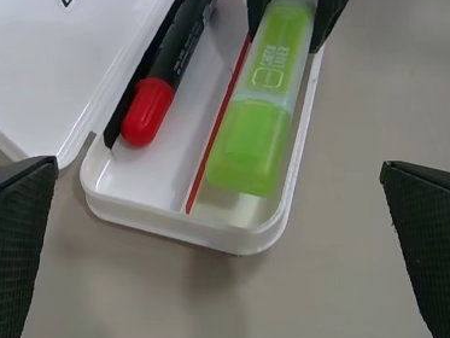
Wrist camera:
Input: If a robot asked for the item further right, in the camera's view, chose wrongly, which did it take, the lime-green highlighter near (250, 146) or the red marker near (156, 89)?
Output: The red marker.
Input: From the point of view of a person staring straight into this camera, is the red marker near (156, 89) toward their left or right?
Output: Right.
